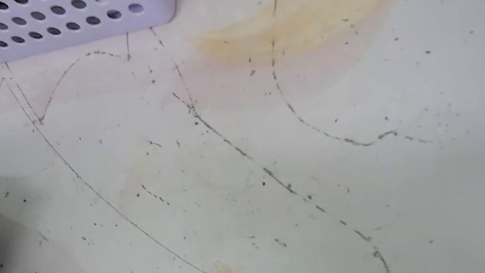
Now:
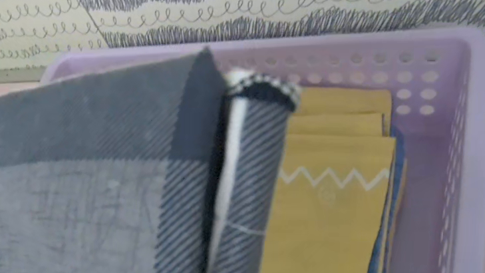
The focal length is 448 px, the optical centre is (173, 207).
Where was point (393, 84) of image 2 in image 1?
out of view
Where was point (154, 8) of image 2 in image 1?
out of view
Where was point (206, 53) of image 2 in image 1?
out of view
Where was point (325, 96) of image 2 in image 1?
out of view
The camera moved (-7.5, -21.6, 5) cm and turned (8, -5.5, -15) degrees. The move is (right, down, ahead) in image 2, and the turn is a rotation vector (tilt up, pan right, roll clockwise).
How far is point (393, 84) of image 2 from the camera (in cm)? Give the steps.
In image 1: out of view, so can't triangulate
Depth by eye: about 30.8 cm
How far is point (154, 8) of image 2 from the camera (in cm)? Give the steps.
In image 1: out of view, so can't triangulate
Depth by eye: about 44.9 cm
